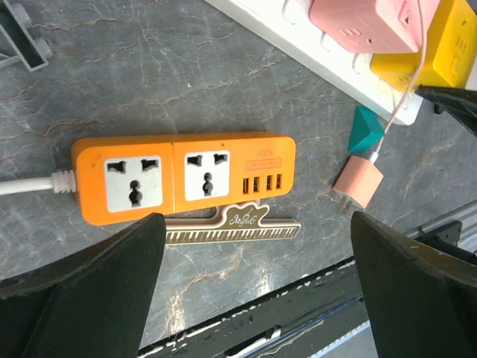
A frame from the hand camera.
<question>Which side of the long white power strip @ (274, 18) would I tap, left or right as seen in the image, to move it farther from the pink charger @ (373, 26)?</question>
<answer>right</answer>
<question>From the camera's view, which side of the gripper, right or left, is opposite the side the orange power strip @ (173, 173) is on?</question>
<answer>right</answer>
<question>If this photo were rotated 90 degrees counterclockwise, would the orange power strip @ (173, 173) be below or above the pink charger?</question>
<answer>below</answer>
